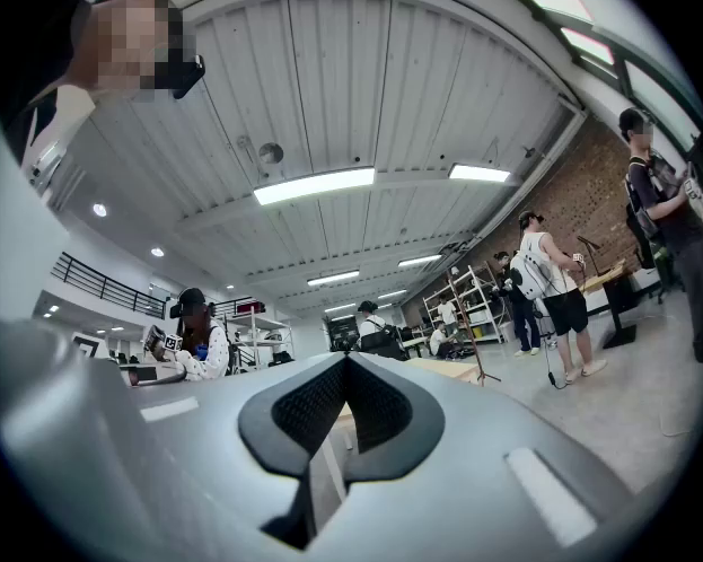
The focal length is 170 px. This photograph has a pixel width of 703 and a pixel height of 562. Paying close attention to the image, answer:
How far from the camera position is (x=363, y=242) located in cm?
280.8

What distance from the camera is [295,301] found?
450.3 centimetres

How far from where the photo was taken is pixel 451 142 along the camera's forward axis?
1.329 meters

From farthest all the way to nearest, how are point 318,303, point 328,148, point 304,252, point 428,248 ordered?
point 318,303 > point 428,248 > point 304,252 > point 328,148

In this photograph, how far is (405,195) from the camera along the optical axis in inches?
78.71

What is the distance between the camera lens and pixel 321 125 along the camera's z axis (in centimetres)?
103.7

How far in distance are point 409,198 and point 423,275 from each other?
3.178 metres

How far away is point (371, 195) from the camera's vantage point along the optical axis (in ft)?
6.214

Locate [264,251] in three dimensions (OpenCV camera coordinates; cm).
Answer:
(-129.6, -44.1, 235.8)

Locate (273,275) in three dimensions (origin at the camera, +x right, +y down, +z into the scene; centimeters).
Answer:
(-139.9, -8.6, 290.6)

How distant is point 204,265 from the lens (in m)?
2.213

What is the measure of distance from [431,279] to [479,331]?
1.966m

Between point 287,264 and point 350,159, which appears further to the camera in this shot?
point 287,264

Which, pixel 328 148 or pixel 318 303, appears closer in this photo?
pixel 328 148

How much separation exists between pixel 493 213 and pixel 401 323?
3864mm

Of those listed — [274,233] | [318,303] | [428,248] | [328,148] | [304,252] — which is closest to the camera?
[328,148]

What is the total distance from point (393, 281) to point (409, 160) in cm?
352.2

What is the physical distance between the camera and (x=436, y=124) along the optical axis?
3.739 feet

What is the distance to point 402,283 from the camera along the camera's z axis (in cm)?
495.3

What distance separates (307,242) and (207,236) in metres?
1.367

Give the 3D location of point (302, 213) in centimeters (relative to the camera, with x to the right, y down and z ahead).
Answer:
(-57.7, -79.7, 190.0)

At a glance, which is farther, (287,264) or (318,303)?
(318,303)

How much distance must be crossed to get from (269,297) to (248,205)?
9.350ft
